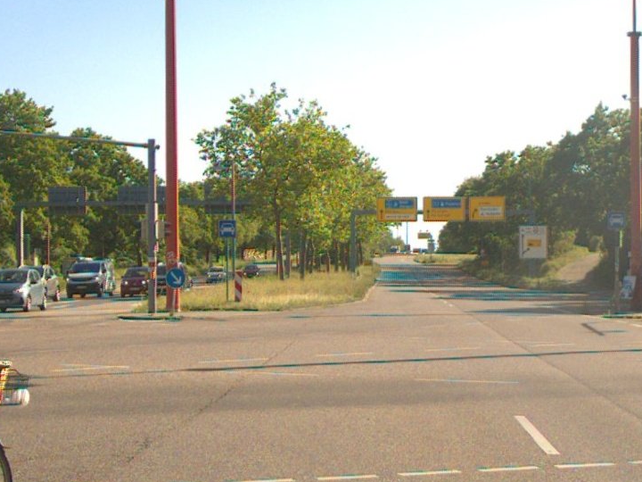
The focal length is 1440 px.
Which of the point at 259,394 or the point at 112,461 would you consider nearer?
the point at 112,461

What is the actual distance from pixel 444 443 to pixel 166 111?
36.2m

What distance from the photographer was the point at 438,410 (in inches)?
623

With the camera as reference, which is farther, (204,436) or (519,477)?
(204,436)

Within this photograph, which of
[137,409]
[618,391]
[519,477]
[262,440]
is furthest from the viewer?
[618,391]

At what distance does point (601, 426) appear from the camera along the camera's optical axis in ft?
46.8

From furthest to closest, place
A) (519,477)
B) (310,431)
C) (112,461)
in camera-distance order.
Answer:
(310,431)
(112,461)
(519,477)

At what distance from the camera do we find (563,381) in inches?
775

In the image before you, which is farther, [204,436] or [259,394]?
[259,394]

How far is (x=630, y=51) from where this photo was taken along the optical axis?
5468 centimetres

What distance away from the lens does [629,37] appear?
179 feet

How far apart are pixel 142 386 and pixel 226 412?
11.6 ft

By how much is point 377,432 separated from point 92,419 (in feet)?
9.90

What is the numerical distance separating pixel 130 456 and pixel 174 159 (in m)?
36.5

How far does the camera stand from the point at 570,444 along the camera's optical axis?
1285 centimetres

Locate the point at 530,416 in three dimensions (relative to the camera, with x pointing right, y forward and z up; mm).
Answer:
(2241, 15262, -1786)

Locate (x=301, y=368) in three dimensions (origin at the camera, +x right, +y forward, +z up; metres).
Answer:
(-0.29, 21.98, -1.85)

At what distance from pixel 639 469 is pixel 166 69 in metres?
38.3

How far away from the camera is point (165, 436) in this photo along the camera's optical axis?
13465 mm

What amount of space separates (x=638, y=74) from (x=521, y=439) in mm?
43523

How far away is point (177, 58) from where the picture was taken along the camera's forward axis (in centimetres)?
4835

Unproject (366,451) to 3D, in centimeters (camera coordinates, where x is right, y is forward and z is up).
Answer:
(39, 1240, -173)

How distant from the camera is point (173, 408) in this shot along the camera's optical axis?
52.7ft
